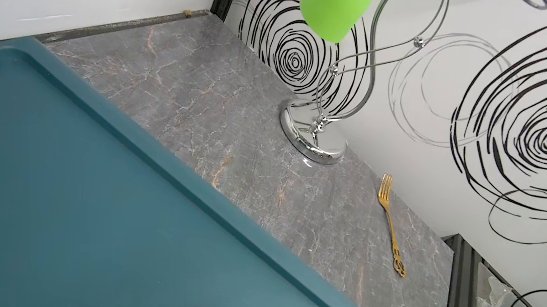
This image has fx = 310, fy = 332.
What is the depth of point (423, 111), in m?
0.62
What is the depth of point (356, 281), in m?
0.47
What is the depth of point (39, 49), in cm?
13.3
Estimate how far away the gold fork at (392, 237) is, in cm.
59.8
